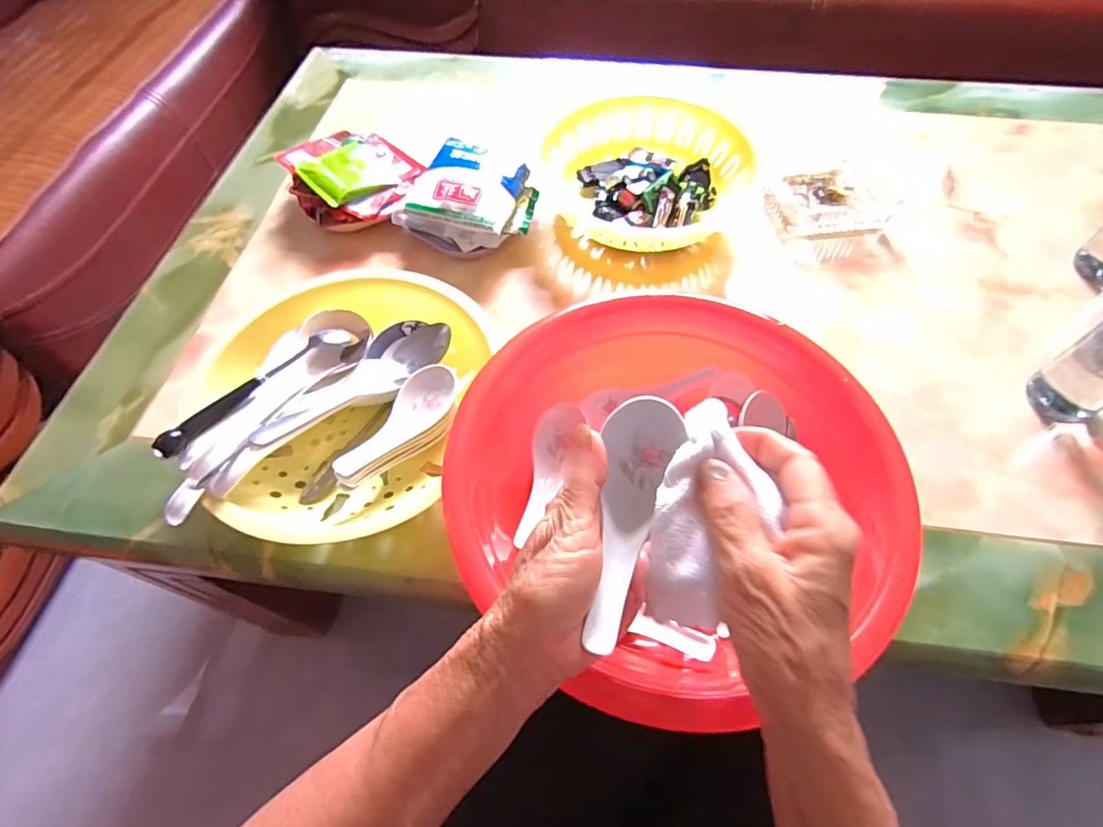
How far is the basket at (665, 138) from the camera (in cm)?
62.3
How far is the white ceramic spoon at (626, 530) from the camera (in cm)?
28.0
